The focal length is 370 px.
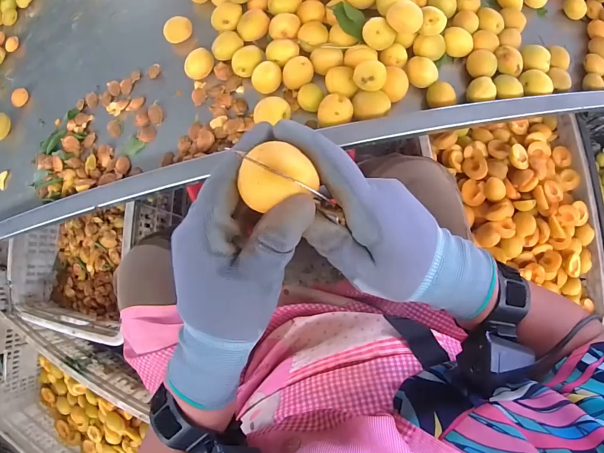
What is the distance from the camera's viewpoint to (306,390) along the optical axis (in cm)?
32.0

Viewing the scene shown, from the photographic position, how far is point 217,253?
20.2 cm

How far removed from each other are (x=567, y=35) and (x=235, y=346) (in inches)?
27.40

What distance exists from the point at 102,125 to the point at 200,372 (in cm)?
43.1

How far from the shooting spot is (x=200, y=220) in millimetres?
200

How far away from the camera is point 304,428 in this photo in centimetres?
25.3

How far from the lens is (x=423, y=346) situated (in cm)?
33.3

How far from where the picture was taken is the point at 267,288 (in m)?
0.21

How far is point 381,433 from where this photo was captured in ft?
0.67

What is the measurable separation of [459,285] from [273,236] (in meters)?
0.13

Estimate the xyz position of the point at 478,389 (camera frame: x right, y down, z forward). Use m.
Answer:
(0.129, 0.125, 0.233)

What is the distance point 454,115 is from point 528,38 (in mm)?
210

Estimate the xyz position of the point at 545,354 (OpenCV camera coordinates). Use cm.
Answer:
(20.2, 11.4, 24.8)

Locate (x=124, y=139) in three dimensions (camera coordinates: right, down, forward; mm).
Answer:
(-262, -122, 480)

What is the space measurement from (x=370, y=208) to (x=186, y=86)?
1.270 ft

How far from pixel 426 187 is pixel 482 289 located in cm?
18.1

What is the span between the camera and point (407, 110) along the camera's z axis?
48.1 centimetres

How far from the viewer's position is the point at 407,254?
0.711 feet
